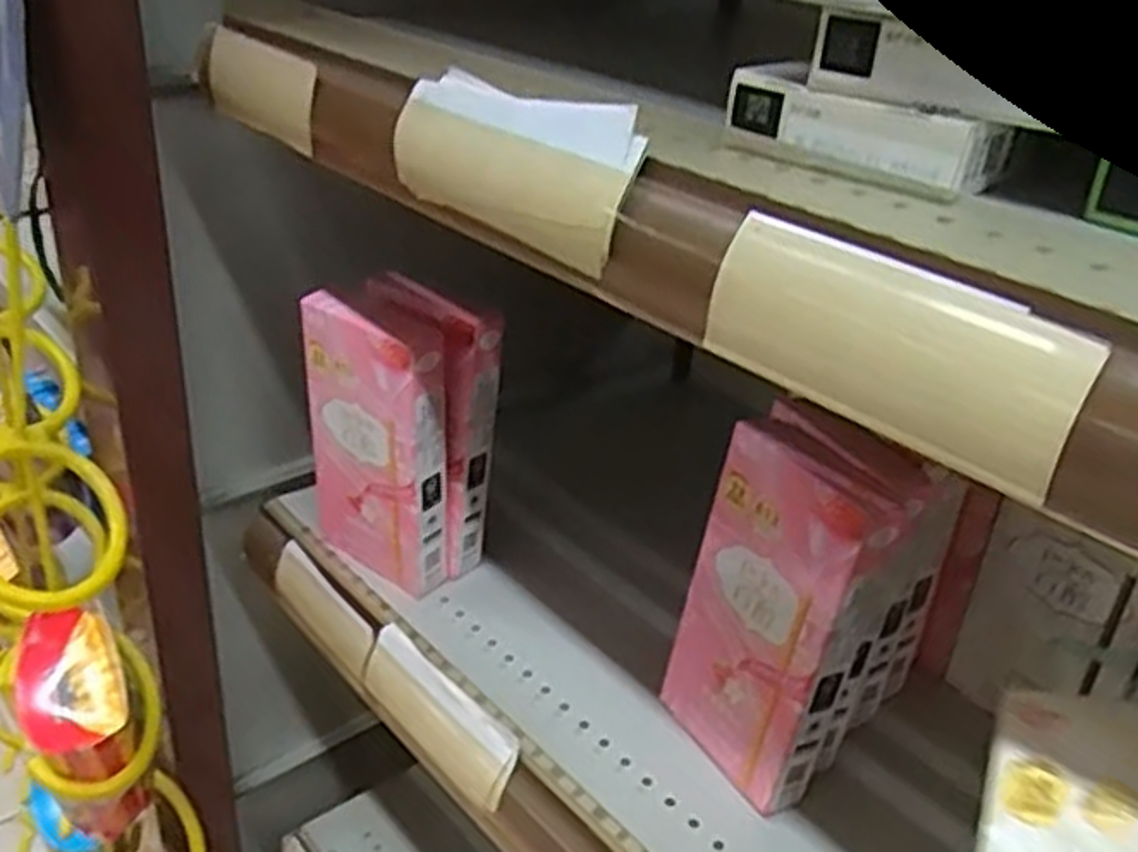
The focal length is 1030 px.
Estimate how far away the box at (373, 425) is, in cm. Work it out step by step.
Edge pixels: (371, 297), (379, 573)
Real size ≈ 15.4 cm
Size in pixels = sqrt((379 - 371)^2 + (573 - 297)^2) = 276 px
Distance = focal length * real size / size in pixels = 1030 * 15.4 / 276 = 57.5 cm
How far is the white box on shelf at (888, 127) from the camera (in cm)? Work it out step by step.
Edge pixels: (730, 85), (1003, 171)
Real size ≈ 9.3 cm
Size in pixels = sqrt((1003 - 730)^2 + (171 - 85)^2) = 286 px
Distance = focal length * real size / size in pixels = 1030 * 9.3 / 286 = 33.5 cm
